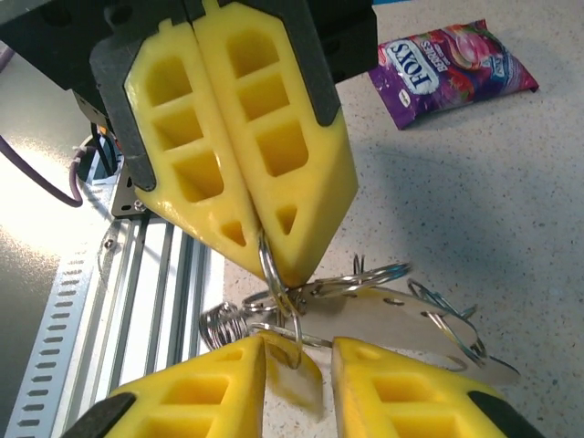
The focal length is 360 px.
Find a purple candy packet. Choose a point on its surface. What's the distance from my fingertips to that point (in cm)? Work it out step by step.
Where the fingertips would meet: at (298, 355), depth ~ 9.3 cm
Purple candy packet: at (453, 66), depth ~ 40.2 cm
Ahead = object depth - fingertip depth = 40.2 - 9.3 = 30.9 cm
Right of the fingertips ~ 18.0 cm
Down from the fingertips ~ -21.2 cm
Straight-line distance = sqrt(ahead**2 + right**2 + down**2) = sqrt(30.9**2 + 18.0**2 + (-21.2)**2) = 41.6 cm
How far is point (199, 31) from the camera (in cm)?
8.2
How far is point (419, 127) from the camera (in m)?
0.400
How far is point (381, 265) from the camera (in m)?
0.322
